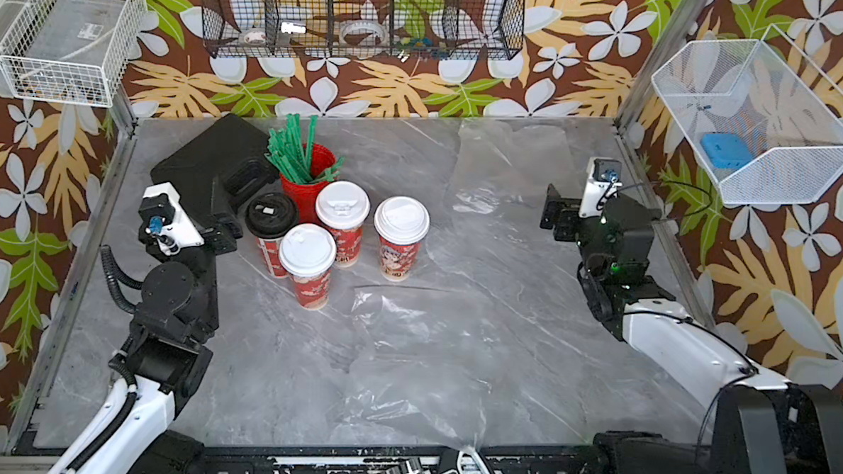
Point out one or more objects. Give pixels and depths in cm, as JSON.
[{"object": "black lid red cup", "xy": [269, 215], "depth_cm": 84.9}, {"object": "red straw holder cup", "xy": [321, 156], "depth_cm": 98.8}, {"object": "green wrapped straws bundle", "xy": [293, 156], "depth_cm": 97.0}]
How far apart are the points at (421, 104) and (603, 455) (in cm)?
78.8
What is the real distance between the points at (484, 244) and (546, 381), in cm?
27.0
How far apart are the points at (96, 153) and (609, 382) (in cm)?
109.0
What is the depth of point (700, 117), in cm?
99.9
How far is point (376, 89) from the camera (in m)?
1.201
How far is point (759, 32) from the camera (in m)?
0.854
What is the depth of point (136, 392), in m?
0.548
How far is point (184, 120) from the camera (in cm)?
126.9
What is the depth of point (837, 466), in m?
0.421
